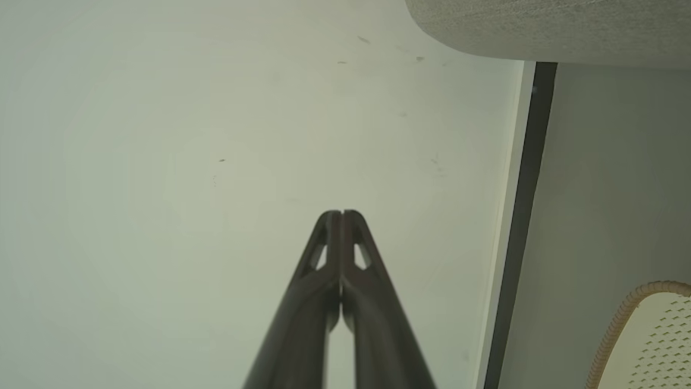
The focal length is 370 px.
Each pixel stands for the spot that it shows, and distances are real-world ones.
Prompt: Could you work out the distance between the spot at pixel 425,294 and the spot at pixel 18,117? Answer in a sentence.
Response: In the real scene, the spot at pixel 425,294 and the spot at pixel 18,117 are separated by 31.6 inches, point to point.

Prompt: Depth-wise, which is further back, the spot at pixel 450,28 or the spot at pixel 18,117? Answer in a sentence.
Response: Between the spot at pixel 450,28 and the spot at pixel 18,117, the one lying at greater depth is the spot at pixel 18,117.

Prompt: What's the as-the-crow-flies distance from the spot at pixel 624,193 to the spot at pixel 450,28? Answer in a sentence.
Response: The estimated distance from the spot at pixel 450,28 to the spot at pixel 624,193 is 15.1 inches.

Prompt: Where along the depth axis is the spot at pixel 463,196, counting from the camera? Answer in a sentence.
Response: Looking through the camera, the spot at pixel 463,196 is about 28.1 inches away.

